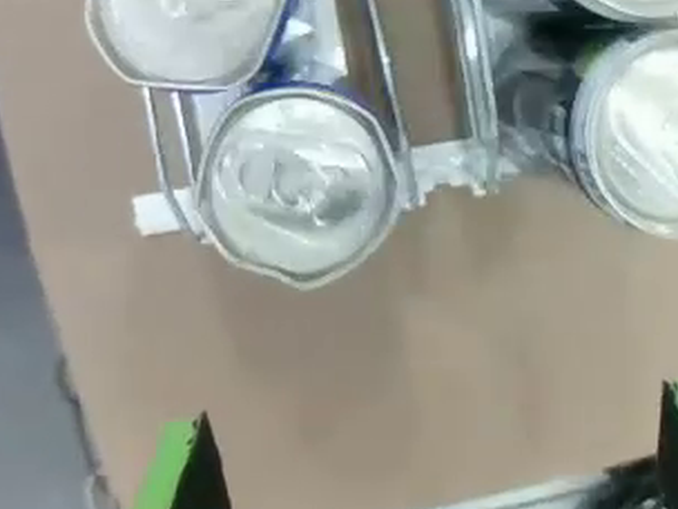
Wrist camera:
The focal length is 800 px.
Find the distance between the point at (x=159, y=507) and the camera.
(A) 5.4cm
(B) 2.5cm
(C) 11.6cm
(C)
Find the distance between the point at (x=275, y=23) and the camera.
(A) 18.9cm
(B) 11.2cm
(A)
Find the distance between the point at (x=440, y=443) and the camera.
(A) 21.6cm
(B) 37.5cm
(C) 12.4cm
(B)
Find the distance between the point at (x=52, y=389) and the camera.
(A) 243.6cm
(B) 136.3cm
(B)
